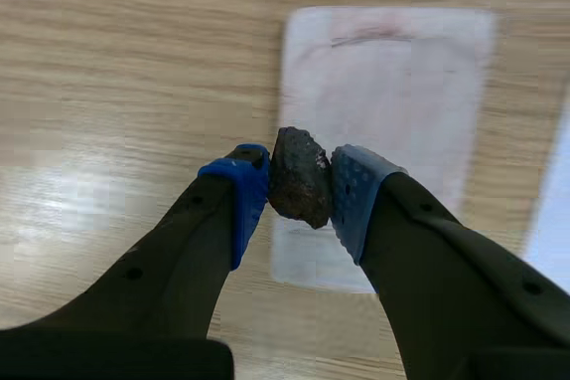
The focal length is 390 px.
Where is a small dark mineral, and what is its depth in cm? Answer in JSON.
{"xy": [299, 195], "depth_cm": 13.6}
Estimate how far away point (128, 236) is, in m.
0.164
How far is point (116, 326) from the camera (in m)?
0.065
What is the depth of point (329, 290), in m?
0.157
